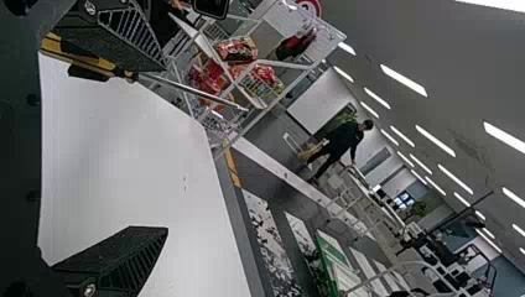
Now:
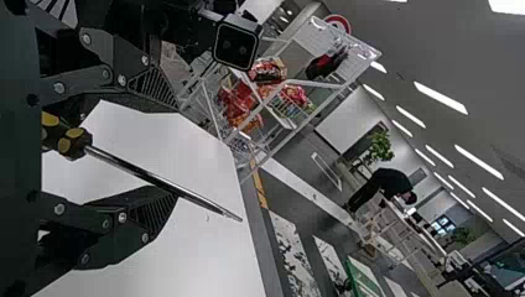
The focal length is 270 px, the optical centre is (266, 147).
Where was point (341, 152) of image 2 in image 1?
[311, 133]
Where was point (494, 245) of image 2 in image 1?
[446, 216]
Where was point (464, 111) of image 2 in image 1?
[424, 93]
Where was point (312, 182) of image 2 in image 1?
[283, 161]
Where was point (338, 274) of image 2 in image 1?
[307, 245]
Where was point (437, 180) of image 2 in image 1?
[400, 158]
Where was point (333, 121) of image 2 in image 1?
[304, 102]
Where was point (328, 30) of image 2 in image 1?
[298, 11]
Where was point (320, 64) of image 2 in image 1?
[289, 45]
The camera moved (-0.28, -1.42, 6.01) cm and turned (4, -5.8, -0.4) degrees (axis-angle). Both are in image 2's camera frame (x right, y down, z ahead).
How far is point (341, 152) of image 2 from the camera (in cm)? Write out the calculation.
In image 1: (311, 133)
Lens distortion: small
Without the rotation = (311, 133) rotated by (-4, 5.8, 0.4) degrees = (340, 152)
Disparity in x = 340 - 341 = -1 px, too small to triangulate
Estimated depth ≈ 758.1 cm
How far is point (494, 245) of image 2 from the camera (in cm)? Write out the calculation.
In image 1: (446, 216)
Lens distortion: small
Without the rotation = (446, 216) rotated by (-4, 5.8, 0.4) degrees = (493, 244)
Disparity in x = 493 - 494 = -1 px, too small to triangulate
Estimated depth ≈ 756.6 cm
